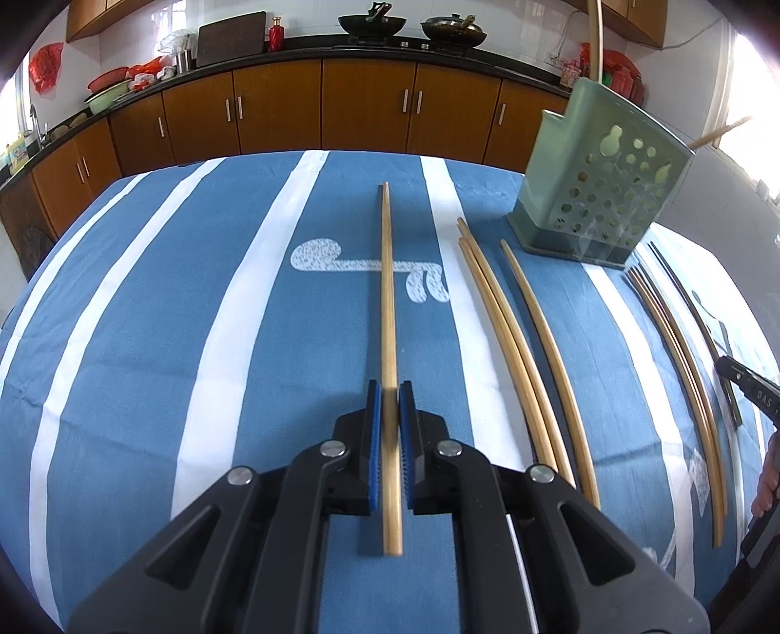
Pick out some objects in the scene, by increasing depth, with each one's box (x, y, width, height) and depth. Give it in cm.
wooden cabinet: [163, 72, 77, 92]; 89.0 cm
wooden cabinet: [233, 59, 88, 95]; 95.5 cm
wooden cabinet: [322, 59, 94, 94]; 101.5 cm
wooden cabinet: [407, 64, 94, 99]; 104.8 cm
wooden cabinet: [484, 80, 83, 93]; 106.0 cm

